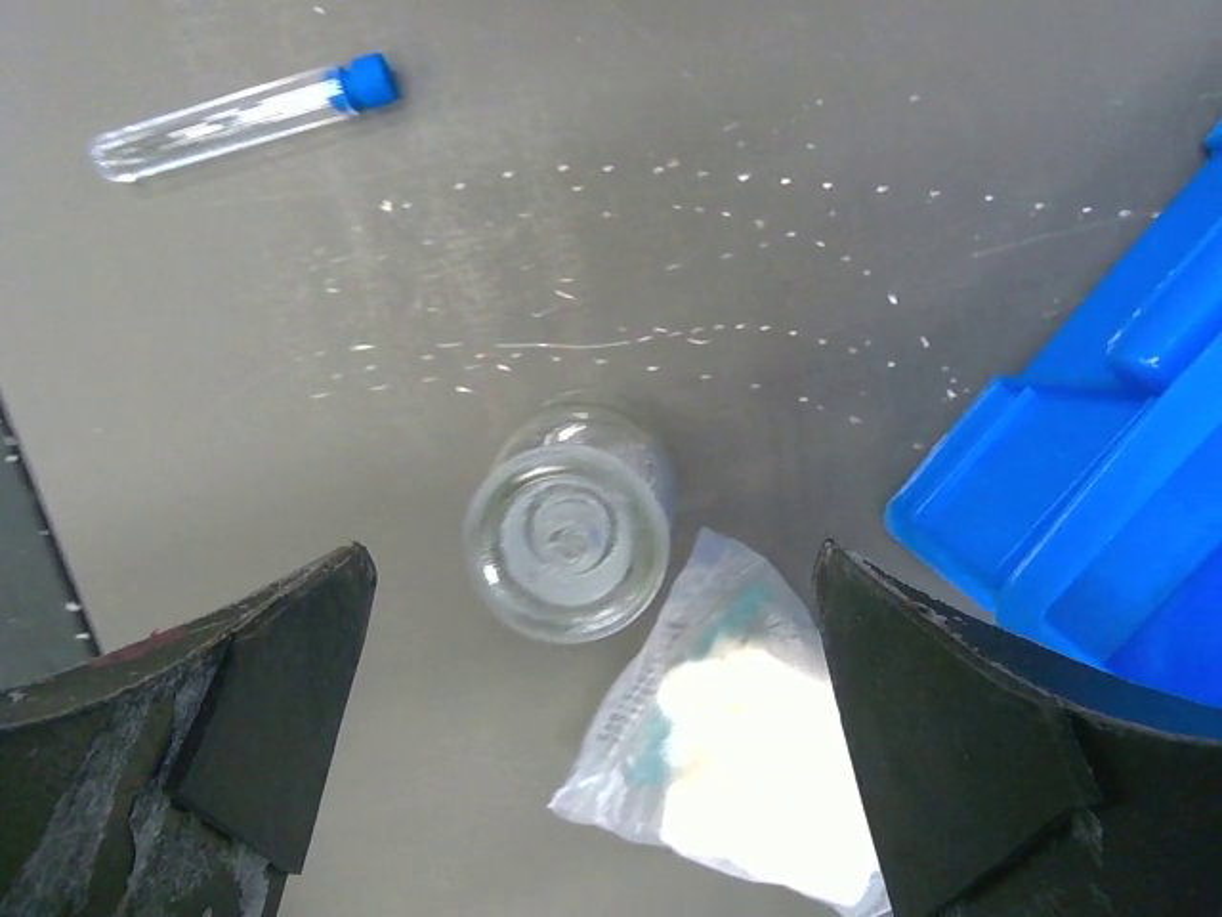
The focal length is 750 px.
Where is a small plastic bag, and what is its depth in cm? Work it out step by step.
Location: (715, 753)
Opposite edges: (716, 868), (805, 608)
Size in the image = √((805 - 716)² + (868 - 608)²) = 275 px
Real size ≈ 8.4 cm
Depth = focal length × real size / size in the image = 750 × 8.4 / 275 = 22.9 cm
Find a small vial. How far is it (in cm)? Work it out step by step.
Location: (298, 104)
Opposite edges: (237, 94), (251, 145)
Size in the image = √((251 - 237)² + (145 - 94)²) = 53 px
Real size ≈ 1.5 cm
Depth = focal length × real size / size in the image = 750 × 1.5 / 53 = 21.2 cm
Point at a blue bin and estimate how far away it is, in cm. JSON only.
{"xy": [1066, 505], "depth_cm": 14.2}
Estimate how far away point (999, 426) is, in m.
0.199
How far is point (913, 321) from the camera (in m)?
0.217
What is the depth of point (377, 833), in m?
0.253
